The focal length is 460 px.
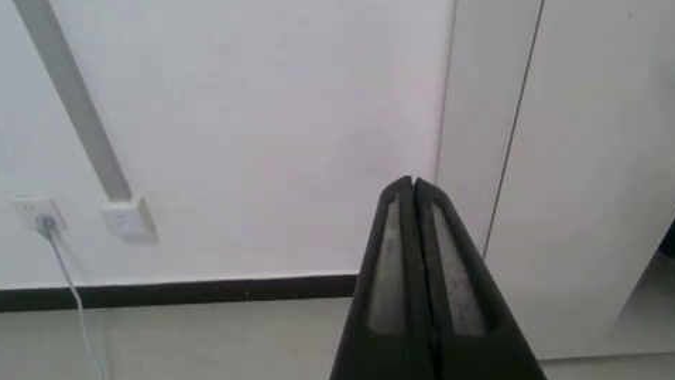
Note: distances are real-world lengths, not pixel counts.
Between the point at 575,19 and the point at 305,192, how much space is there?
46.5cm

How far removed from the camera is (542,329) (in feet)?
1.931

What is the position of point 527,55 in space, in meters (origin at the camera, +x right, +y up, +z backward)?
(0.143, 0.101, -0.343)

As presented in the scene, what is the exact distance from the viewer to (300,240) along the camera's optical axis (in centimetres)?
77.6

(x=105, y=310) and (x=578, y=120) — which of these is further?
(x=105, y=310)

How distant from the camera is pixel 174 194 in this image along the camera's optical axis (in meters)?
0.711

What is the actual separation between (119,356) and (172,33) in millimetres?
542

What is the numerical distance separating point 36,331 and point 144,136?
0.449m

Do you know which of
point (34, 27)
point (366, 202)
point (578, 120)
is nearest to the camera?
point (578, 120)

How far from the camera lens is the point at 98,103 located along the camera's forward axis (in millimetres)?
622

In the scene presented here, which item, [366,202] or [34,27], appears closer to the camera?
[34,27]

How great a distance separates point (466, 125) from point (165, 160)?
41.8 cm

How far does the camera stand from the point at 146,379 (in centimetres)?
76.2

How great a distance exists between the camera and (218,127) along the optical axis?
0.645 metres

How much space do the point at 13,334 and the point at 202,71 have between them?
1.975 feet

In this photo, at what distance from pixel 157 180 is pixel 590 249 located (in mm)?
584

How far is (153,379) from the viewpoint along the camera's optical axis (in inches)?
30.00

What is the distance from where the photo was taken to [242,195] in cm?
71.7

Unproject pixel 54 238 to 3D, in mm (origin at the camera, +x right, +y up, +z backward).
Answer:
(-443, -76, -757)

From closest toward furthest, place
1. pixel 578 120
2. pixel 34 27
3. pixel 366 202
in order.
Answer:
pixel 578 120 → pixel 34 27 → pixel 366 202

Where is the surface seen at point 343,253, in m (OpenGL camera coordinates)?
(0.011, -0.110, -0.798)

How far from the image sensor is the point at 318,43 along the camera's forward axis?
580 mm

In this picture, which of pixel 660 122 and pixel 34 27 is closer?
pixel 660 122
